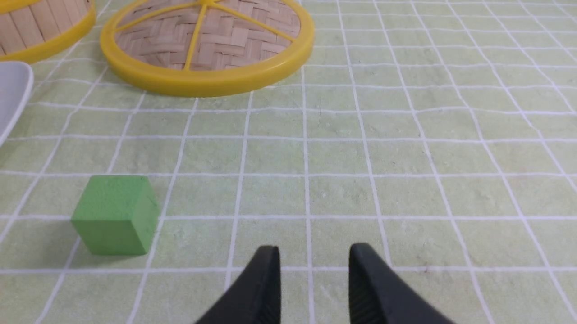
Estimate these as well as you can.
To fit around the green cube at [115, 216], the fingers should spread 5.1 centimeters.
